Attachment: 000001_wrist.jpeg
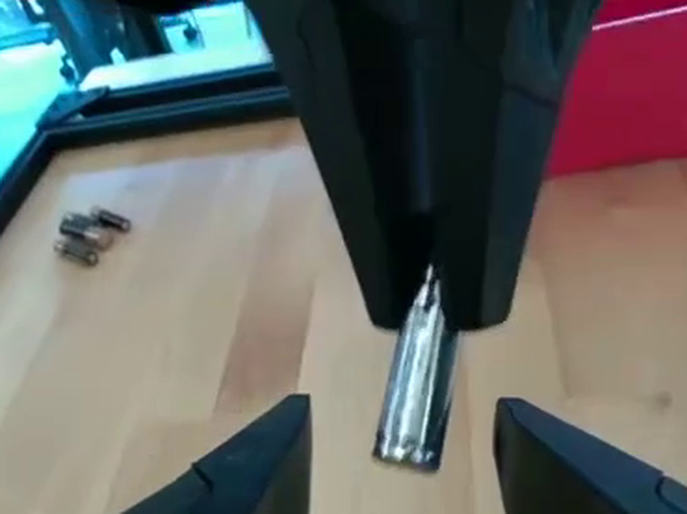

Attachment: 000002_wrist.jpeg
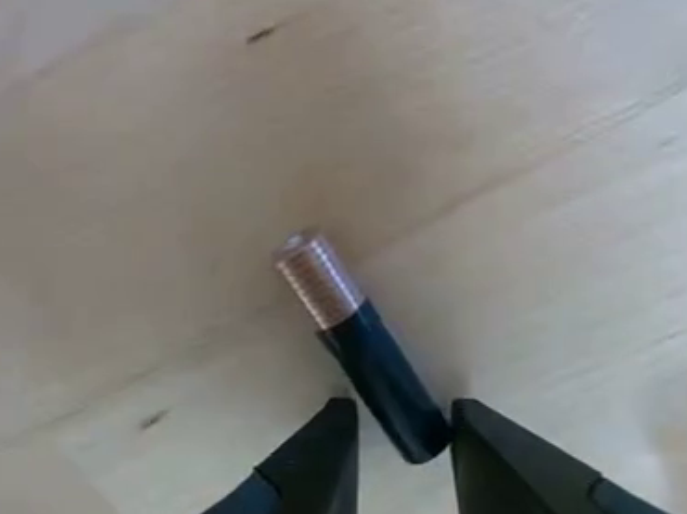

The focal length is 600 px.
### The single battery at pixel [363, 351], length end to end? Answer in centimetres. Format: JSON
{"result_cm": 4.5}

